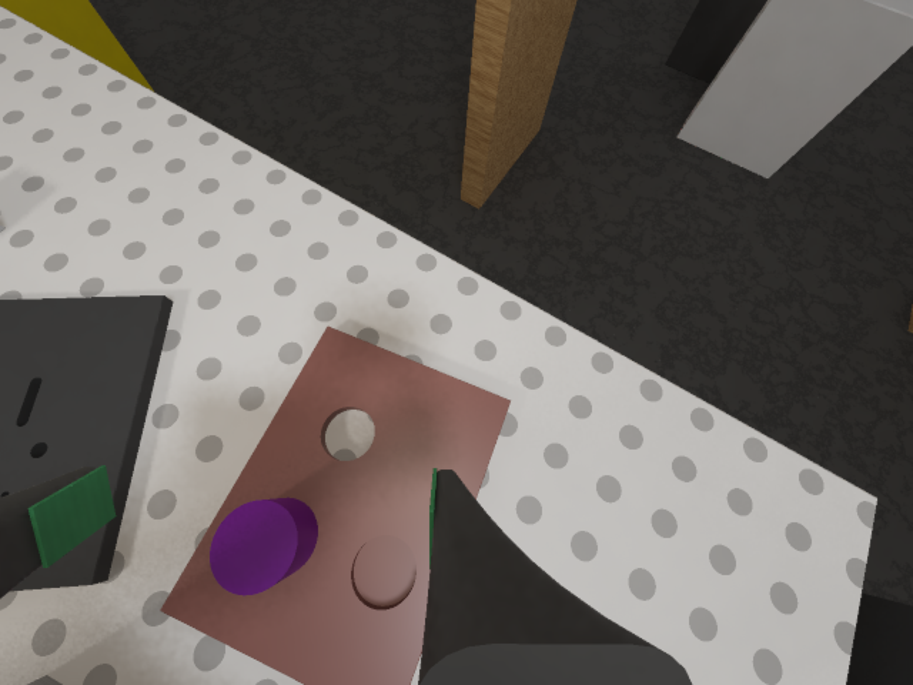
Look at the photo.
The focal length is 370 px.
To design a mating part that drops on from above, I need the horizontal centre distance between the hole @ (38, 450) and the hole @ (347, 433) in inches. 7.1
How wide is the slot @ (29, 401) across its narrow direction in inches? 0.3
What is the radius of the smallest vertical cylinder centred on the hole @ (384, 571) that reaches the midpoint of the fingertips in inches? 1.8
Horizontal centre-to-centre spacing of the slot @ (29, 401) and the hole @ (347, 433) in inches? 7.8
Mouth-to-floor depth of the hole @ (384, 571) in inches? 0.3
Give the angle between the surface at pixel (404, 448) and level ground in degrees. 0
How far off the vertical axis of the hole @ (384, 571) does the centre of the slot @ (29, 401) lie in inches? 9.6
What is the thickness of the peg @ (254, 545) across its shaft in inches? 1.6
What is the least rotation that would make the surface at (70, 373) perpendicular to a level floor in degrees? 90
